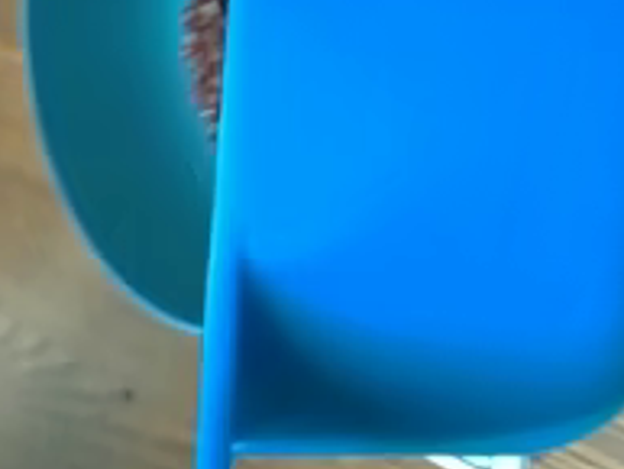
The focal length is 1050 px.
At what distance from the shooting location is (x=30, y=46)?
1.148 feet

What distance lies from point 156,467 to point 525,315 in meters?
0.442

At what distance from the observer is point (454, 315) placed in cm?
10.0

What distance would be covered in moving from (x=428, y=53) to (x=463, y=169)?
11mm

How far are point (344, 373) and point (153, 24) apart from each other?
0.294m

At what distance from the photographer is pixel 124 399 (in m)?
0.531

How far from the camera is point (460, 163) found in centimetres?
9.6

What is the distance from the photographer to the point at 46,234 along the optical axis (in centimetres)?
55.8

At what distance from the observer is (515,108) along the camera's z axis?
0.097 metres

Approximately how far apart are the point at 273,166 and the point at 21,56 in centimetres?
48.8

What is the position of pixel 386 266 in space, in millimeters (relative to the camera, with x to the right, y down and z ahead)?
(6, 3, 97)

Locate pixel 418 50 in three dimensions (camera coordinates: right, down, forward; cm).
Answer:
(0.9, -1.7, 9.5)

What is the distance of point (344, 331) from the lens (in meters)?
0.098

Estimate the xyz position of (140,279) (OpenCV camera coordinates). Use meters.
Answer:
(-0.056, 0.014, 0.335)

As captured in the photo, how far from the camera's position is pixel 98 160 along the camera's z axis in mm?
360

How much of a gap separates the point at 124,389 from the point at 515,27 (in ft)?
1.502

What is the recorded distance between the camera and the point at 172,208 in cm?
36.2
